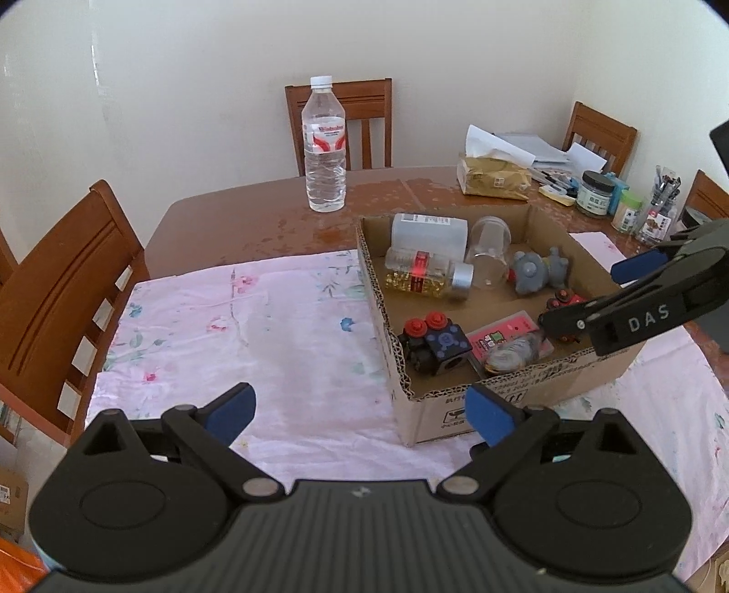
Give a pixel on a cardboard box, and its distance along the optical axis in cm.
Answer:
[438,415], 22.1 cm

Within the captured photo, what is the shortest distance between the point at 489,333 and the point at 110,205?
23.20 inches

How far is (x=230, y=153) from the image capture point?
3.736ft

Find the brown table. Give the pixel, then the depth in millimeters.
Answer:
[255, 224], 520 millimeters

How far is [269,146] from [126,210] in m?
0.681

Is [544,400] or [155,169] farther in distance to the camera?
[155,169]

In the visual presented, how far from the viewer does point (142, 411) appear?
0.886ft

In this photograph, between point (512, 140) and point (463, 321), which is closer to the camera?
point (463, 321)

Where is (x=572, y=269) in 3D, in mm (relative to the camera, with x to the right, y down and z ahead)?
(253, -43, 347)

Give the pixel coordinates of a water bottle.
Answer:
[325,146]

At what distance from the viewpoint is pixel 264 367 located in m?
0.311

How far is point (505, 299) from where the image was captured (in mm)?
357

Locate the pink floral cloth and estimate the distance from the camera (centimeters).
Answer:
(237, 333), 34.4 centimeters

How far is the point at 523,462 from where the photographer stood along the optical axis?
6.7 cm

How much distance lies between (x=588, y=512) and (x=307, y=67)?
131.5 centimetres

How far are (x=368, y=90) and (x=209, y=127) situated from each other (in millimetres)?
603

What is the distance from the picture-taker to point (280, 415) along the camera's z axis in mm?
274

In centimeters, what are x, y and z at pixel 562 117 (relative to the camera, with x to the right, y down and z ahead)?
(98.0, -91.2, 124.2)

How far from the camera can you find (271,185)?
0.632 meters

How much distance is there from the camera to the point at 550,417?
8.3 cm
